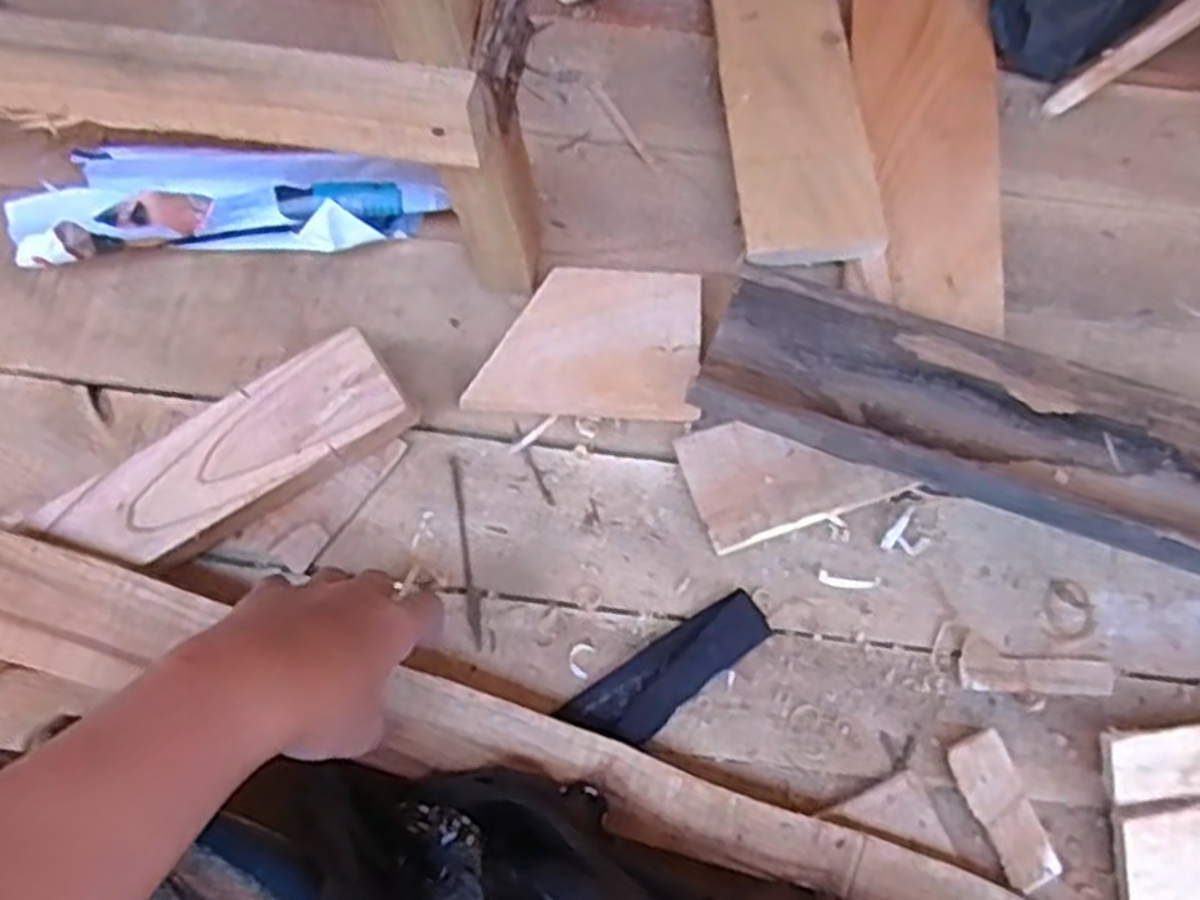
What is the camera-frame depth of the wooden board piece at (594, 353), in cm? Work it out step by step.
Opposite edges: (459, 400), (698, 410)
Real span across the line of sight ≈ 14.5 cm
Span in the image = √((698 - 459)² + (410 - 400)²) = 239 px
Focal length ≈ 960 px
Distance from the camera = focal length × real span / span in the image = 960 × 14.5 / 239 = 58.2 cm
